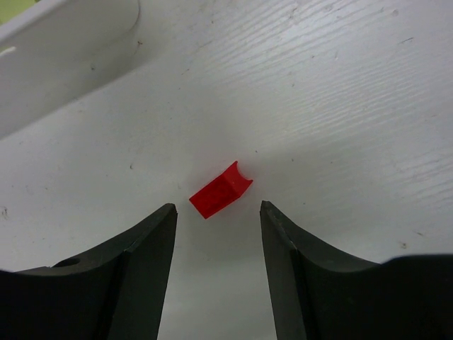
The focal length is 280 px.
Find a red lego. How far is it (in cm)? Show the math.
Position in the image: (228, 187)
Opposite edges: (198, 210), (241, 176)
Apparent size = √((241 − 198)² + (210 − 176)²) = 55 px
True size ≈ 3.2 cm
Depth = focal length × true size / apparent size = 280 × 3.2 / 55 = 16.3 cm
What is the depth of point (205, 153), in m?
0.166
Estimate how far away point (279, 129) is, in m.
0.156
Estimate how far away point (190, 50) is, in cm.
15.4
